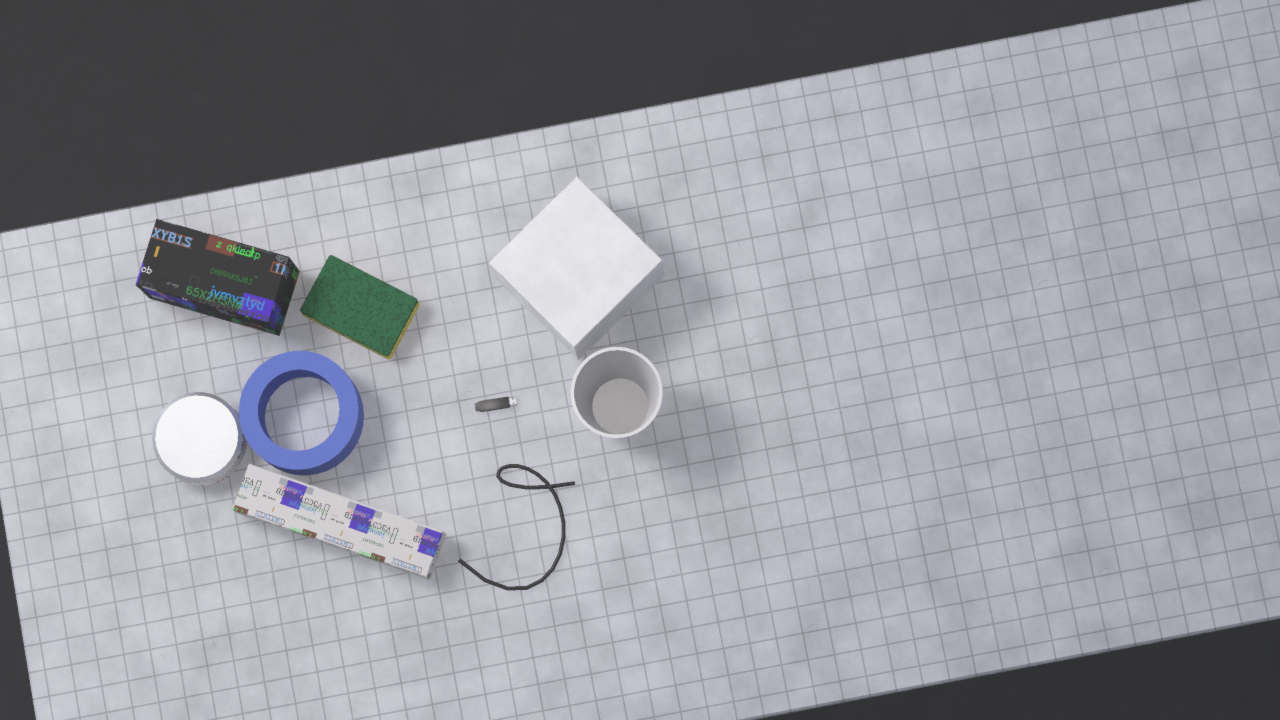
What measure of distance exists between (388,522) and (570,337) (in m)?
0.24

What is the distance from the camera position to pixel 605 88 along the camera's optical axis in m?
3.90

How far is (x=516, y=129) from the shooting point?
12.769ft

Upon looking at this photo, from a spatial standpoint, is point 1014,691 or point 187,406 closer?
point 187,406

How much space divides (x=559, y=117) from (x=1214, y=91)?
3.091 feet

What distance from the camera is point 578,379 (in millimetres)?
3086

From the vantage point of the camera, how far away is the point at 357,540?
3125mm

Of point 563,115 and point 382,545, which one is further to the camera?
point 563,115

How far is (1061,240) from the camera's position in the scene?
3183 mm

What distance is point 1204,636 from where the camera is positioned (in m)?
3.78

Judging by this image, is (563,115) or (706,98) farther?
(563,115)

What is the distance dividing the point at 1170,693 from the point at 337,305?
45.18 inches

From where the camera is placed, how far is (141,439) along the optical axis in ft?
10.44

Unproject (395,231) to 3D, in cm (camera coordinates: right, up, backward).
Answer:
(-23.2, 12.2, -320.3)

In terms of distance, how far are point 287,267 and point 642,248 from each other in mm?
330

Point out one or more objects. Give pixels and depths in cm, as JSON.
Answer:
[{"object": "sponge", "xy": [360, 307], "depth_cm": 316.7}, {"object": "plug", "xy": [495, 404], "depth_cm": 317.0}]

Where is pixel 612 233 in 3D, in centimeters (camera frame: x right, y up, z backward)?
(-2.5, 11.7, -311.3)

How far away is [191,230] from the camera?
312.9 centimetres
